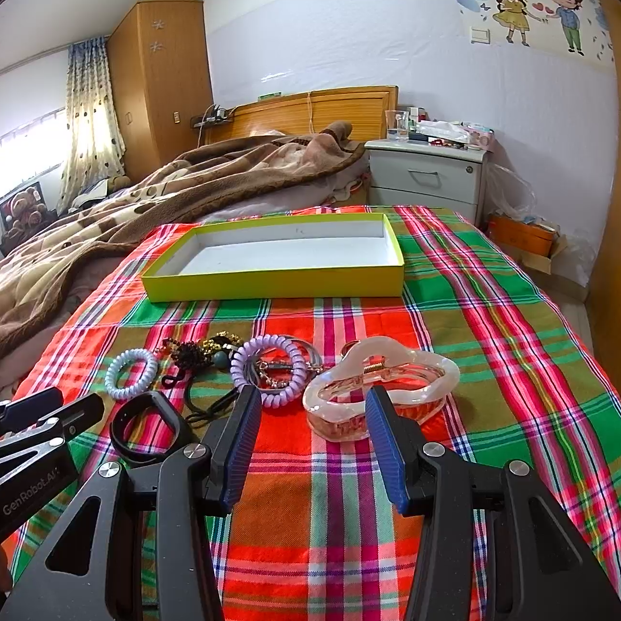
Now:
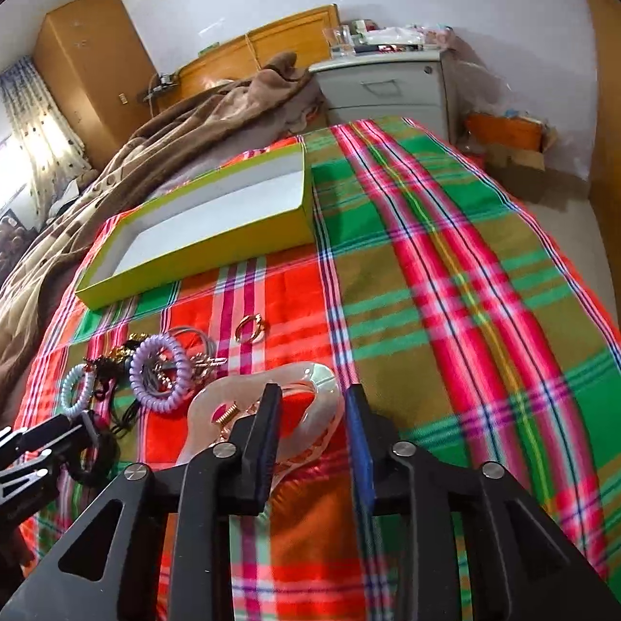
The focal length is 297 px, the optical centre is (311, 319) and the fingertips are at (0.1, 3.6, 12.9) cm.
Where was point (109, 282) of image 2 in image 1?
[181, 279]
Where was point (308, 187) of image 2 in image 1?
[399, 252]
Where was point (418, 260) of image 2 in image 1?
[482, 323]
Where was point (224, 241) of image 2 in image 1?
[319, 275]
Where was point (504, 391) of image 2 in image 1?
[545, 411]
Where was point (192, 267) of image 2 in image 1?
[281, 290]
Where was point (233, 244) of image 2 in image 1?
[327, 280]
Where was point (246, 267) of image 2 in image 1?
[342, 302]
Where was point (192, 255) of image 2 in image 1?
[282, 279]
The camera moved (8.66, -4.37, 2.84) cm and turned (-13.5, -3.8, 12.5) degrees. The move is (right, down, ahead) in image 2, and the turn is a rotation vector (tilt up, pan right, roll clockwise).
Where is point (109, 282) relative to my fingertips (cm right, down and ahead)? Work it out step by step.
In image 1: (181, 279)
Lens distortion: too large to triangulate
Depth: about 24.1 cm
Right of the camera: about -19.9 cm
Down from the camera: about -3.7 cm
Offset = (right, down, depth) - fingertips = (-19.9, -3.7, 24.1) - (0.1, 3.6, 12.9) = (-20.0, -7.3, 11.2) cm
Between the fingers? no
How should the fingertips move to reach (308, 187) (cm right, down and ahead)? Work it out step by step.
In image 1: (399, 252)
Lens distortion: small
Without the rotation = (399, 252) rotated by (13.5, 3.8, -12.5) degrees = (404, 148)
Parallax in x = 404 - 308 = 96 px
Pixels from centre = 404 - 311 = 93 px
Depth = (focal length * move right - pixels from centre * move ahead) / parallax = (297 * 8.66 - 93 * 2.84) / 96 = (2572.02 - 264.12) / 96 = 2307.9 / 96 = 24.0 cm
Right of the camera: about -0.3 cm
Down from the camera: about -11.6 cm
Offset = (right, down, depth) - fingertips = (-0.3, -11.6, 24.0) - (0.1, 3.6, 12.9) = (-0.4, -15.2, 11.1) cm
Between the fingers? no
